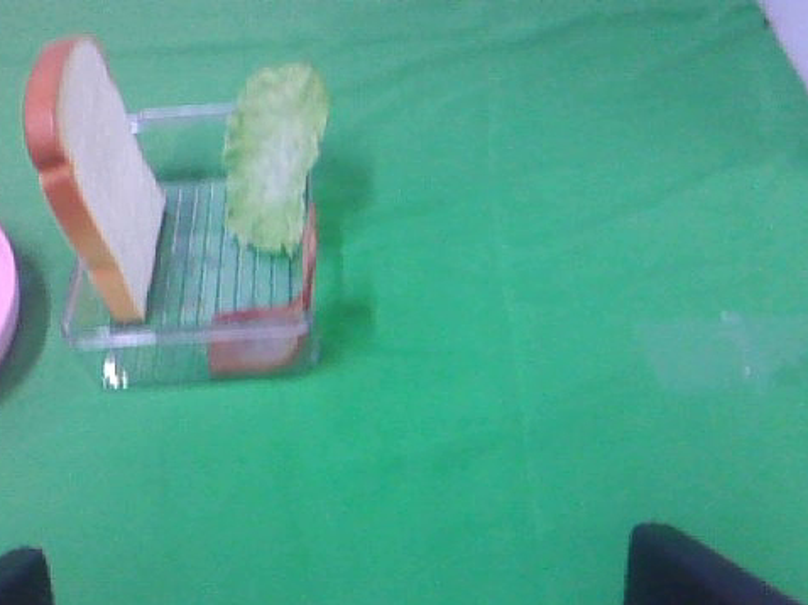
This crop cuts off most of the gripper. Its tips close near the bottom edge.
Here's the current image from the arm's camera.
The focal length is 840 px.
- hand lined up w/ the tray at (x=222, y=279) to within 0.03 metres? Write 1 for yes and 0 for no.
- 0
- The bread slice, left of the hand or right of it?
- Left.
